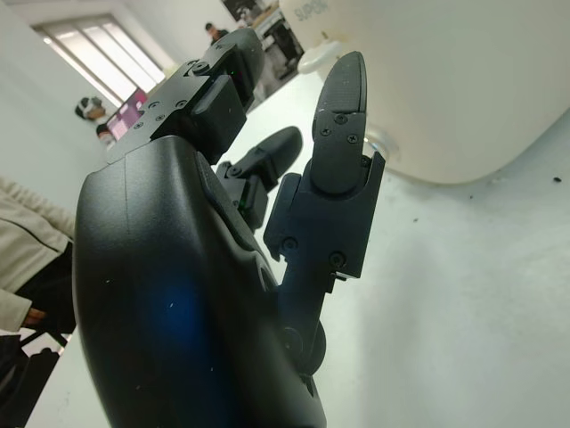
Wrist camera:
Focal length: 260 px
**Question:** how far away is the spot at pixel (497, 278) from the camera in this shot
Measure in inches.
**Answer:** Approximately 5.0 in.

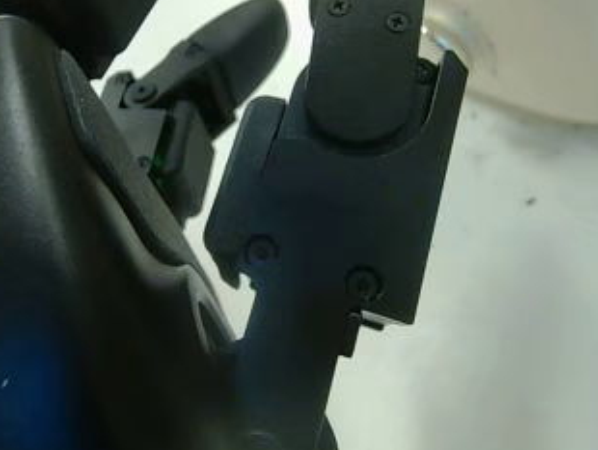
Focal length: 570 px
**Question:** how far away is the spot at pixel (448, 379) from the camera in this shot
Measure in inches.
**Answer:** Approximately 6.7 in.

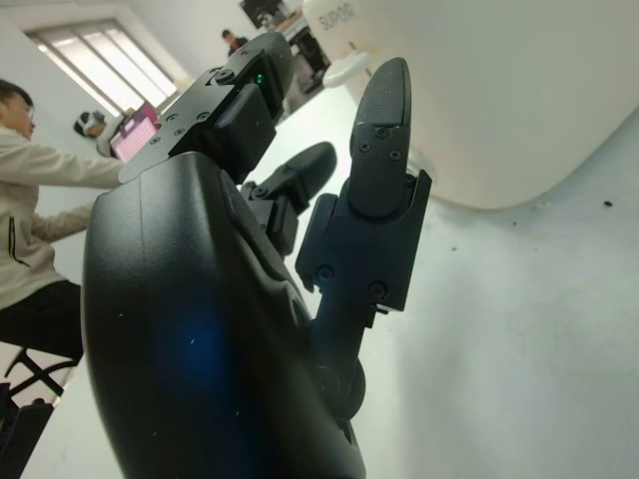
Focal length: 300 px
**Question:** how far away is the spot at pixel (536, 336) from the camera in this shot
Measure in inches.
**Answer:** Approximately 5.0 in.

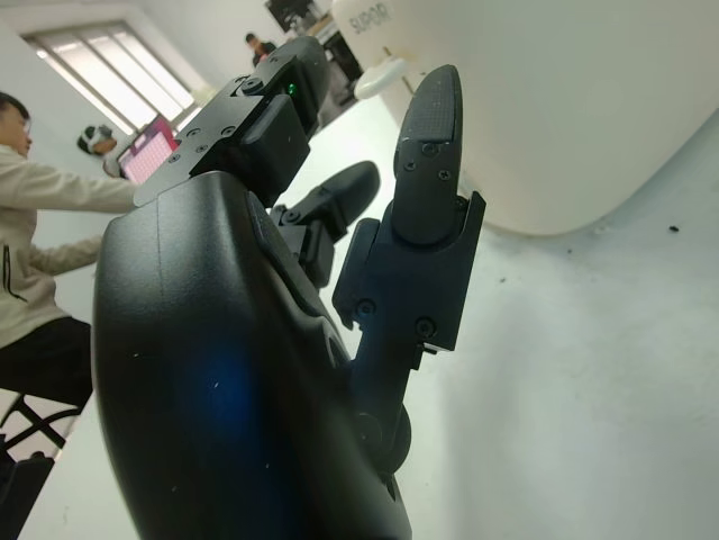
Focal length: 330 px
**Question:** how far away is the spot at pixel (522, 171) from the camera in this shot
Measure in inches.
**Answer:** Approximately 6.0 in.

